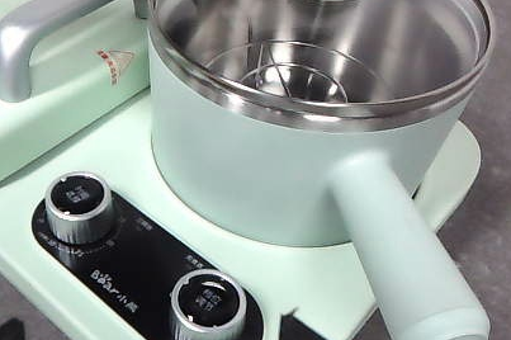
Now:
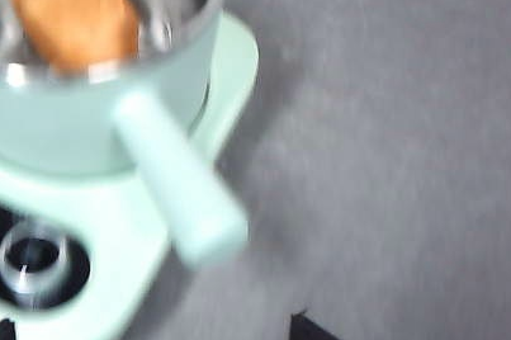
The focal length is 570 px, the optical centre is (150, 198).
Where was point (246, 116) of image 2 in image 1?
[444, 226]
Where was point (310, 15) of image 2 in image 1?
out of view
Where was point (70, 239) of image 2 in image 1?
[249, 302]
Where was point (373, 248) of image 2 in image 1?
out of view
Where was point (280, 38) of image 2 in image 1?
[492, 155]
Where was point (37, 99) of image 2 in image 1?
[264, 137]
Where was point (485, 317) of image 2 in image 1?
out of view
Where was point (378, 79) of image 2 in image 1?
out of view
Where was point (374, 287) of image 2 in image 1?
out of view
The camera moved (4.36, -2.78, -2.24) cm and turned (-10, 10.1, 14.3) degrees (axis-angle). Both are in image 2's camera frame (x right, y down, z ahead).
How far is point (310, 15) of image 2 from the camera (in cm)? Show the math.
In image 1: out of view, so can't triangulate
Depth by eye ≈ 46.7 cm
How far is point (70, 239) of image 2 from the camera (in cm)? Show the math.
In image 1: (249, 302)
Lens distortion: small
Corrected for the turn = (249, 302) rotated by (10, -10.1, -14.3) degrees = (157, 187)
Shift in x = 157 − 70 = 87 px
Pixels from centre = 157 − 150 = 7 px
Depth = (focal length × move right − pixels from centre × move ahead) / shift = (570 × 4.36 − 7 × (-2.24)) / 87 = (2485.2 − (-15.68)) / 87 = 2500.88 / 87 = 28.7 cm
